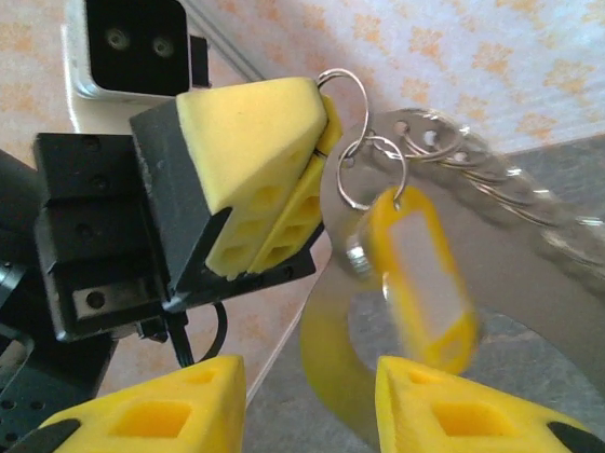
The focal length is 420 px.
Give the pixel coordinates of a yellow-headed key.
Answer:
(420, 274)

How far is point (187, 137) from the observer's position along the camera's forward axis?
0.11 m

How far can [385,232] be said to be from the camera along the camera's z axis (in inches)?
4.03

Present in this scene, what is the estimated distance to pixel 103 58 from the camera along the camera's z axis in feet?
0.51

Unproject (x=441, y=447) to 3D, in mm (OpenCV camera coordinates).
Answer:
(19, 31, 58)

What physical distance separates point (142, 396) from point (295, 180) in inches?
2.55

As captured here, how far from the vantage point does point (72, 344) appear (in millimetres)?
226

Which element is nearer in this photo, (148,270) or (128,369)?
(148,270)

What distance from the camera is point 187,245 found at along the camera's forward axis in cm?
11.9

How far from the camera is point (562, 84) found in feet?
1.71

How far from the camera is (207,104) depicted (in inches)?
4.34

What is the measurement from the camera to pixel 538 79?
535mm

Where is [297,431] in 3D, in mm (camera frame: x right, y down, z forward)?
(-7, 288, 596)

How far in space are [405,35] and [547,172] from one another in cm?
27.7

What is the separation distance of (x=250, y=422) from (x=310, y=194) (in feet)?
2.17

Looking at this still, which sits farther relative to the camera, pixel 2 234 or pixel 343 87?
pixel 343 87

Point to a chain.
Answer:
(523,204)

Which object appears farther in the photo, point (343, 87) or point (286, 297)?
point (286, 297)

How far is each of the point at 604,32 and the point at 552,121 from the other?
14.2 centimetres
